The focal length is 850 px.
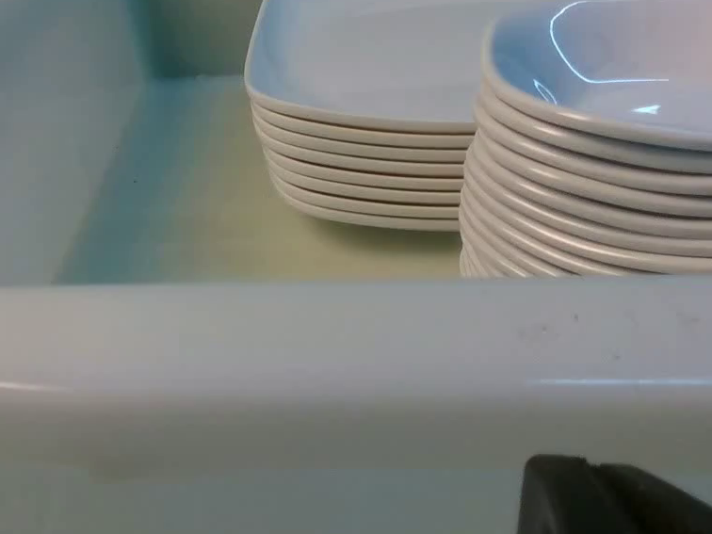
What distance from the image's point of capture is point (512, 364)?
0.126 m

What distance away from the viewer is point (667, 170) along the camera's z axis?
0.229 m

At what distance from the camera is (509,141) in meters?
0.248

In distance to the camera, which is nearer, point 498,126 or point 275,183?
point 498,126

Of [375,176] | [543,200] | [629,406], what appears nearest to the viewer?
[629,406]

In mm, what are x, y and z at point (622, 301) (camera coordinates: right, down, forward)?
(40, 5, 134)

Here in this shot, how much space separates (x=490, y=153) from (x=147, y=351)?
0.505 feet

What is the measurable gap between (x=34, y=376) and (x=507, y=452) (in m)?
0.073

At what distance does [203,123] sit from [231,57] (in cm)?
6.6

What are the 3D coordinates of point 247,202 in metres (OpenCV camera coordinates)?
(-0.059, -0.035, 0.459)

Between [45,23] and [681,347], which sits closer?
[681,347]

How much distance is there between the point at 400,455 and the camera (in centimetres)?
13.0

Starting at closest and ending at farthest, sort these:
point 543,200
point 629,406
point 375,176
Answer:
1. point 629,406
2. point 543,200
3. point 375,176

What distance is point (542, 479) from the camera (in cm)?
11.2

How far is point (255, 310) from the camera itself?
0.450 feet

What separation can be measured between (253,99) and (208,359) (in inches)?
10.50

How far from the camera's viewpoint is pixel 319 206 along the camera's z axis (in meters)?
0.397

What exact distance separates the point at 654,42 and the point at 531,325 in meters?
0.201

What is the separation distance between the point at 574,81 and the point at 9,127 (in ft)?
0.768

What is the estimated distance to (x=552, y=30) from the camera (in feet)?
0.953

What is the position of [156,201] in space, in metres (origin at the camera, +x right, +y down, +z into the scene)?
(-0.110, -0.037, 0.464)

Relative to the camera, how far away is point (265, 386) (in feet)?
0.413

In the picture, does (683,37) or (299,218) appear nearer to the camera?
(683,37)
